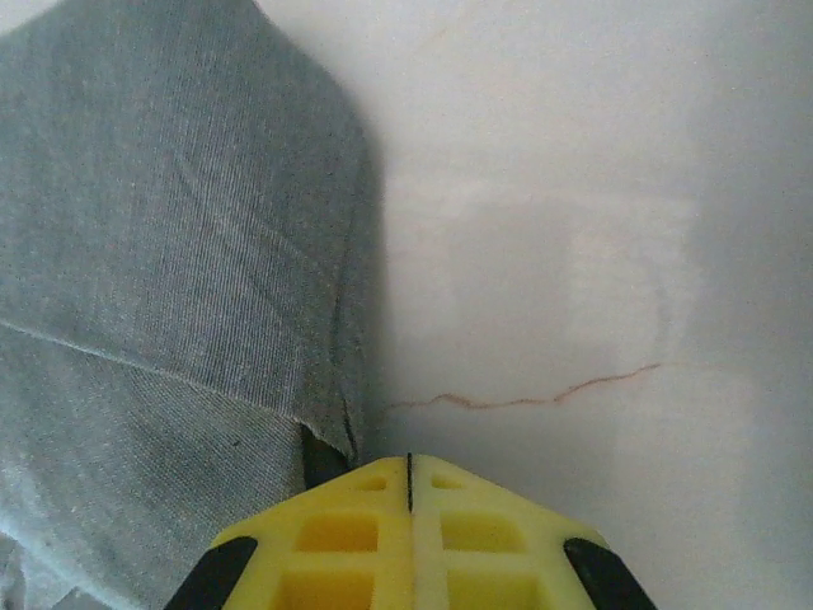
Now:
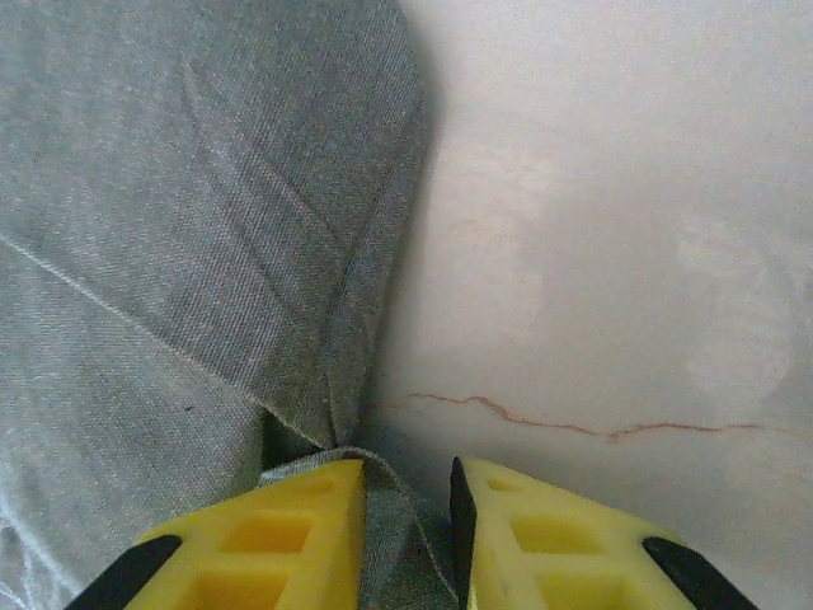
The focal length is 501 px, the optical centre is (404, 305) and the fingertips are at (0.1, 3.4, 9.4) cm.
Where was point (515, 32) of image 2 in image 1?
[421, 84]
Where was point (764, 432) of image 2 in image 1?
[664, 369]
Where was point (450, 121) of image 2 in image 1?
[389, 162]
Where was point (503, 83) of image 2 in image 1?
[422, 125]
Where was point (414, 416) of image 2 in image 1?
[404, 419]
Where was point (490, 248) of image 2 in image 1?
[438, 263]
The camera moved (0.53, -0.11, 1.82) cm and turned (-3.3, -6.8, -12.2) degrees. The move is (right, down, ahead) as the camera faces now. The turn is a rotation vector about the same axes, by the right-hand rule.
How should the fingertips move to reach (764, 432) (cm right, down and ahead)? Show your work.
Match in image 1: (664, 369)
Lens distortion: small
With the camera's turn undone = (664, 369) rotated by (3.3, 6.8, 12.2) degrees = (723, 407)
Shift in x = 723 - 764 = -41 px
Pixels from centre = 723 - 404 = 319 px
Depth = (focal length * move right - pixels from centre * move ahead) / shift = (501 * 0.53 - 319 * 1.82) / (-41) = (265.53 - 580.58) / (-41) = -315.05 / (-41) = 7.7 cm
Right of the camera = (x - centre x) * depth / focal length = (764 - 404) * 7.7 / 501 = 5.5 cm
Down from the camera = (y - centre y) * depth / focal length = (432 - 305) * 7.7 / 501 = 2.0 cm
Offset = (right, down, depth) - fingertips = (5.5, 2.0, 7.7) - (0.1, 3.4, 9.4) = (5.4, -1.4, -1.7) cm
Between the fingers? no
